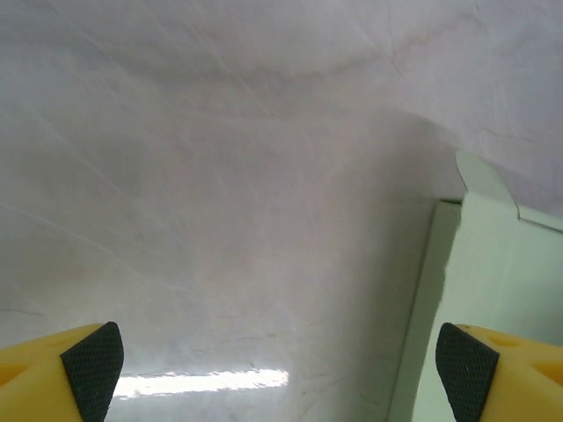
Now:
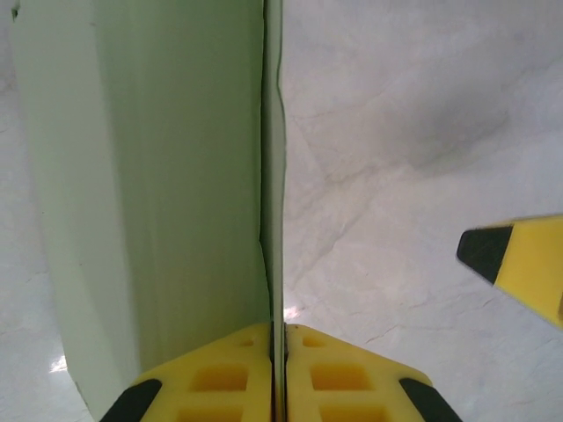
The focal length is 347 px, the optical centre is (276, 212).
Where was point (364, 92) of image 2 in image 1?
out of view
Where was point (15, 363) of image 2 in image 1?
[348, 286]
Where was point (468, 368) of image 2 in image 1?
out of view
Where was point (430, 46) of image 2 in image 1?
out of view
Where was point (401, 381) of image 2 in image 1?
on the gripper
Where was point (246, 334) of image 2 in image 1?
on the gripper
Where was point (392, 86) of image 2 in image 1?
out of view
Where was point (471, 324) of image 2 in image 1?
out of view
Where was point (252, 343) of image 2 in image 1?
on the gripper
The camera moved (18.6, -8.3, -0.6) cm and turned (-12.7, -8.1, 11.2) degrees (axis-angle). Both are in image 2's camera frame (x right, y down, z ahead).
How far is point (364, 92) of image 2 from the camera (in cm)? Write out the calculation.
In image 1: out of view, so can't triangulate
Estimated depth ≈ 20.1 cm
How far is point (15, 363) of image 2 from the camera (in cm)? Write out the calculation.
In image 1: (348, 286)
Lens distortion: small
Corrected for the turn = (348, 286) rotated by (12.7, 8.1, -11.2) degrees = (405, 189)
Disparity in x = 405 − 15 = 390 px
Pixels from centre = 405 − 276 = 129 px
Depth = (focal length × move right − pixels from centre × move ahead) ÷ disparity = (347 × 18.6 − 129 × (-0.6)) ÷ 390 = (6454.2 − (-77.4)) ÷ 390 = 6531.6 ÷ 390 = 16.7 cm
